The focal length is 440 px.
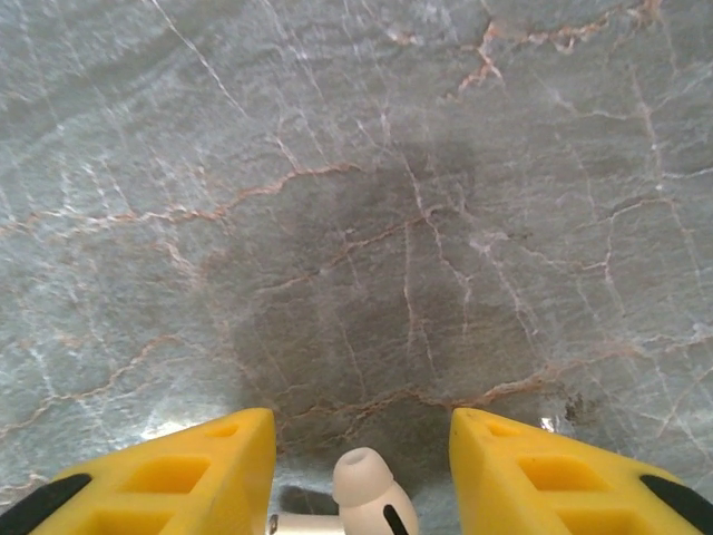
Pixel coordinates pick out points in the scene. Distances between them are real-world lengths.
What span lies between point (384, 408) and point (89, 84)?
3.67 inches

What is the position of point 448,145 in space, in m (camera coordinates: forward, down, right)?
(0.086, -0.023, 0.017)

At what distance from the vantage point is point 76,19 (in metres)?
0.089

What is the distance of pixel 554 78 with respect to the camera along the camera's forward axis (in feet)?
0.271

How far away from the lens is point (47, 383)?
0.102 meters

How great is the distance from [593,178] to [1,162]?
0.410 feet

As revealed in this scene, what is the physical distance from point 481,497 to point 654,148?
72 millimetres

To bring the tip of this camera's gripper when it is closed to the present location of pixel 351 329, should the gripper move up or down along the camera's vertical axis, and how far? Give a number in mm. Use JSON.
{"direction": "up", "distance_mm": 21}

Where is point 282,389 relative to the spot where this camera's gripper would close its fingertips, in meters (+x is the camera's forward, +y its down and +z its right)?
(0.004, -0.007, -0.018)

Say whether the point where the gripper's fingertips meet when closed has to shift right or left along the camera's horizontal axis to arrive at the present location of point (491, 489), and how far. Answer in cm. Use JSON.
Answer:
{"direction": "right", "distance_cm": 2.0}

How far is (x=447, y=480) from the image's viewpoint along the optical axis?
0.317ft

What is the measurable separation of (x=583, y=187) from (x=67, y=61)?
0.109 meters

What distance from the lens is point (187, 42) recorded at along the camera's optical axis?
0.088m

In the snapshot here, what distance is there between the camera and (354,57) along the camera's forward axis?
0.280 feet

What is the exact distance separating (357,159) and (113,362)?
0.072 metres

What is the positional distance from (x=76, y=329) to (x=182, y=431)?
42mm

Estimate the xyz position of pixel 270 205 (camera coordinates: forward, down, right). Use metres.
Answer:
(0.091, -0.012, -0.019)

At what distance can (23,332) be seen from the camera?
0.329 ft

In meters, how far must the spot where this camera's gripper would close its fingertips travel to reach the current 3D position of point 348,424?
0.005

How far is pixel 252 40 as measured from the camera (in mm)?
86

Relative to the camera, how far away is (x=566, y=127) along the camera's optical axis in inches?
3.30

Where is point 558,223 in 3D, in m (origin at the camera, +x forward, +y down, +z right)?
(0.087, -0.008, 0.039)
